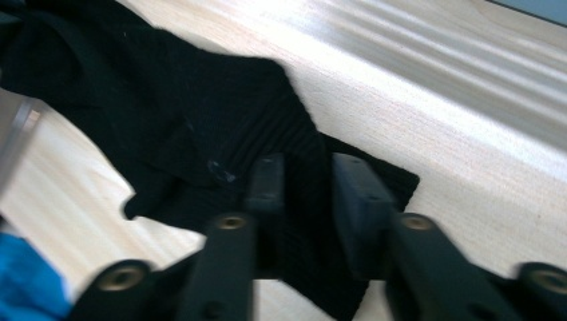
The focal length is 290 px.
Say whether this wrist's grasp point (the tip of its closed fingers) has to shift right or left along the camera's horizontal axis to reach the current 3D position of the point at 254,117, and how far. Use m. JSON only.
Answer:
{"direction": "left", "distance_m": 0.021}

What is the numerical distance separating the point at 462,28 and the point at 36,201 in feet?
0.882

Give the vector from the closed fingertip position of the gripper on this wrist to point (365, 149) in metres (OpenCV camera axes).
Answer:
(0.030, -0.012, 0.025)

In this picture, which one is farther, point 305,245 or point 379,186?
point 305,245

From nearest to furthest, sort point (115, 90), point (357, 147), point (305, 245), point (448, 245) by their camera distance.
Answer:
point (448, 245) → point (305, 245) → point (357, 147) → point (115, 90)

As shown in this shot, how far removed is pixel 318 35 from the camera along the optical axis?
0.487ft

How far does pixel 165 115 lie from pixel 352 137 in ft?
0.343

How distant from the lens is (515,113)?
0.122 metres

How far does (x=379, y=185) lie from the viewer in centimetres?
8.2

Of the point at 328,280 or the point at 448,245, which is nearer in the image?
the point at 448,245

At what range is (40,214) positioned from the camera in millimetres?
192

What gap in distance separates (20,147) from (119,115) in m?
0.097

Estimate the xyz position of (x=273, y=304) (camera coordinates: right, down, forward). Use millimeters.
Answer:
(-5, 71, 143)

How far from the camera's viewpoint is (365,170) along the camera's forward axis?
0.299 ft

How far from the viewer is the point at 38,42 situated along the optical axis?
0.178 metres

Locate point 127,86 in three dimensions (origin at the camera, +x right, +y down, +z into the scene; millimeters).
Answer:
(-91, -43, 169)

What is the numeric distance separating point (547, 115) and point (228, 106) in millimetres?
135

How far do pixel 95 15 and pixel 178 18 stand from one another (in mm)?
56

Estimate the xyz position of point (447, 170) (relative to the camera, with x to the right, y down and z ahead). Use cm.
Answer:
(7.2, 0.5, 12.7)

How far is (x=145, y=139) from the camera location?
0.540 ft

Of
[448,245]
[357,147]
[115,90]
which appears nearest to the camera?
[448,245]

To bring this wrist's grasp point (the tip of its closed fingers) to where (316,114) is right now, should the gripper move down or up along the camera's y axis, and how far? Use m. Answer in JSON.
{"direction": "up", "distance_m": 0.029}

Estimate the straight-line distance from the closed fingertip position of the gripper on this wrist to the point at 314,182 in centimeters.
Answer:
0.4

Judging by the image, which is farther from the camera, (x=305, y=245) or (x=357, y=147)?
(x=357, y=147)

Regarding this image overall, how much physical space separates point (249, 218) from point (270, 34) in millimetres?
118

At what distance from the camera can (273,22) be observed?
15.6 centimetres

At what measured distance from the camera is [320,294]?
0.116m
